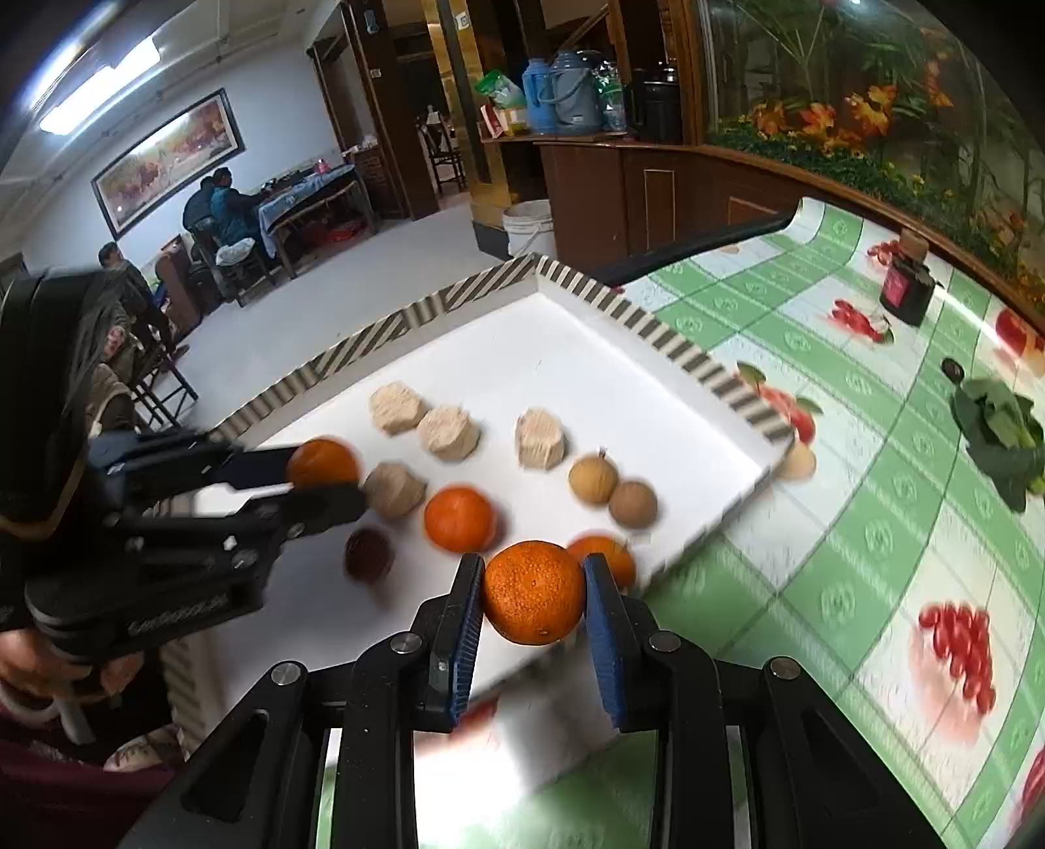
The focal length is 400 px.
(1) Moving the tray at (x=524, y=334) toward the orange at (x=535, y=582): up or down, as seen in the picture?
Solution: down
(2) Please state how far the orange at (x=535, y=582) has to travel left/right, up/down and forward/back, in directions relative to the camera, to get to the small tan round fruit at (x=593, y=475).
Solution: right: 2.7 cm, up: 2.7 cm, forward: 6.9 cm
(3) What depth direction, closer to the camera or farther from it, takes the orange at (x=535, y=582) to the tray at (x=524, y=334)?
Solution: farther
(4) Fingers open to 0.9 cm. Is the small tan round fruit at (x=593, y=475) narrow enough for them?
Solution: no
